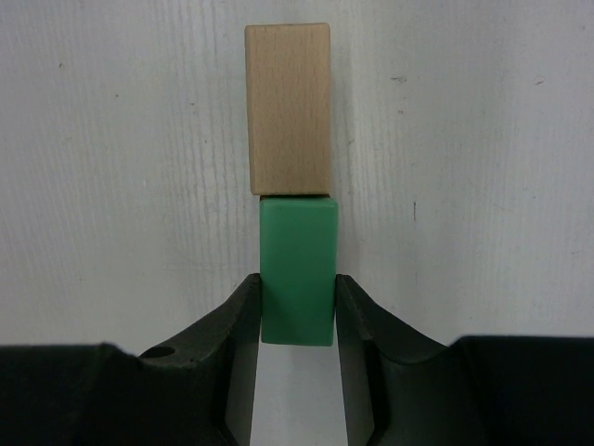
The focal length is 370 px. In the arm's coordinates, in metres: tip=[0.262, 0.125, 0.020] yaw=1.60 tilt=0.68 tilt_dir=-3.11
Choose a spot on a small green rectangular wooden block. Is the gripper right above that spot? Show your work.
Small green rectangular wooden block: at (297, 265)
Spot straight below the gripper: (301, 272)
Gap right in the image: about -0.001 m
Gap up in the image: about 0.006 m
Image right, in the arm's axes = (cos(yaw), sin(yaw)) = (cos(1.60), sin(1.60)) = (-0.029, 1.000)
Image up, in the arm's axes = (-sin(yaw), cos(yaw)) = (-1.000, -0.029)
Move = gap right * image right + gap up * image up = -0.001 * (-0.029, 1.000) + 0.006 * (-1.000, -0.029) = (-0.006, -0.001) m
New position = tip + move = (0.262, 0.125) + (-0.006, -0.001) = (0.256, 0.124) m
Distance to move = sqrt((-0.006)^2 + (-0.001)^2) = 0.006 m
Lined up (within 0.02 m)? 0.006 < 0.02, so yes
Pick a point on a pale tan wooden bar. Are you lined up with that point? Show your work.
Pale tan wooden bar: at (289, 106)
Spot straight below the gripper: (301, 272)
Gap right in the image: about -0.004 m
Gap up in the image: about 0.063 m
Image right, in the arm's axes = (cos(yaw), sin(yaw)) = (cos(1.60), sin(1.60)) = (-0.029, 1.000)
Image up, in the arm's axes = (-sin(yaw), cos(yaw)) = (-1.000, -0.029)
Move = gap right * image right + gap up * image up = -0.004 * (-0.029, 1.000) + 0.063 * (-1.000, -0.029) = (-0.063, -0.006) m
New position = tip + move = (0.262, 0.125) + (-0.063, -0.006) = (0.199, 0.119) m
Distance to move = sqrt((-0.063)^2 + (-0.006)^2) = 0.063 m
Lined up (within 0.02 m)? 0.063 >= 0.02, so no
